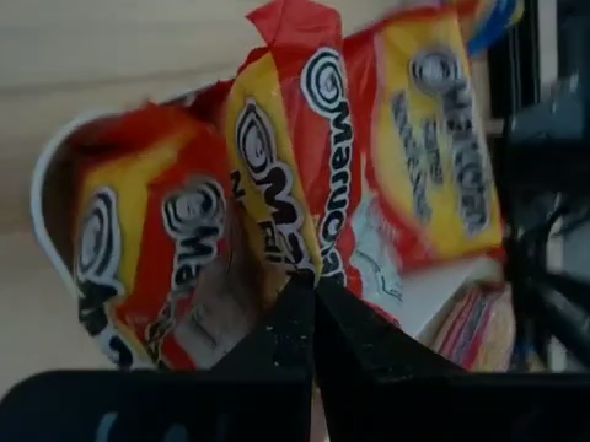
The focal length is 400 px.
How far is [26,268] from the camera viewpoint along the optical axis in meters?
0.151

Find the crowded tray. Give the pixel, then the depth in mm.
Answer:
(51,184), 153 mm

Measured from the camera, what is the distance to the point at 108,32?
16.5 cm

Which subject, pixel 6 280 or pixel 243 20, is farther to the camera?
pixel 243 20

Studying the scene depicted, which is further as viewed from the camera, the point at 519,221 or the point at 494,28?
the point at 519,221

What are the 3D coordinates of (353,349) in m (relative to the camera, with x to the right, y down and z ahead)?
(0.010, 0.021, 0.066)

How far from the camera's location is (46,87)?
151mm

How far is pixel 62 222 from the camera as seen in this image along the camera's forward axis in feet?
0.515

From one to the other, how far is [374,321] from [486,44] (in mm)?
335

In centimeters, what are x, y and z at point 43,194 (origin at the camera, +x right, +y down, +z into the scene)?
(-10.0, -1.0, 15.2)

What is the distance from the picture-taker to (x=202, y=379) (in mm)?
35

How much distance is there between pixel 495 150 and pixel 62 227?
0.403 meters

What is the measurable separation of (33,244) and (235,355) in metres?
0.130

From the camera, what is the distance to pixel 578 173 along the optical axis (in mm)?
370

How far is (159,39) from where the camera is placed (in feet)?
0.586

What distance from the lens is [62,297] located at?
0.525 feet

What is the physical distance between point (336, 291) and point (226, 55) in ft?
0.512

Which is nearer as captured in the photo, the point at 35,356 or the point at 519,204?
the point at 35,356
